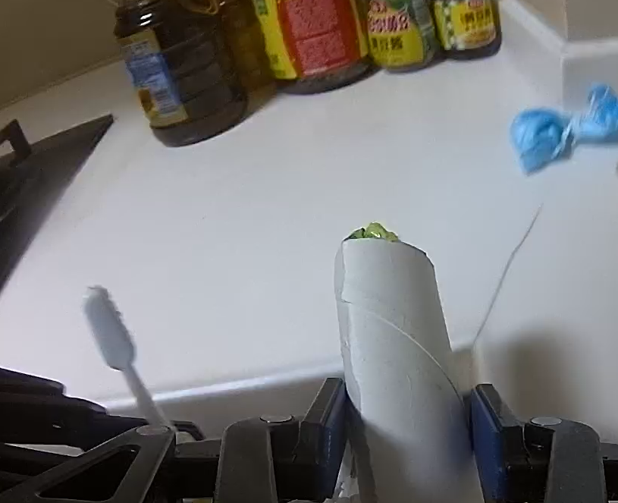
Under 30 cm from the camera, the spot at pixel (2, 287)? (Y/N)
N
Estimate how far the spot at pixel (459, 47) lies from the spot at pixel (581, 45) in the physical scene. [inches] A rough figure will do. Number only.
7
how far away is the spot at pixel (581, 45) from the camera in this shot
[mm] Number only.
376
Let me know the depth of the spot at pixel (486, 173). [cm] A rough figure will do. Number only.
38
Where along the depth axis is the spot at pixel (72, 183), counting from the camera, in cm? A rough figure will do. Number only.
59
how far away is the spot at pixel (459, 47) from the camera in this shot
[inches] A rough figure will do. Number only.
21
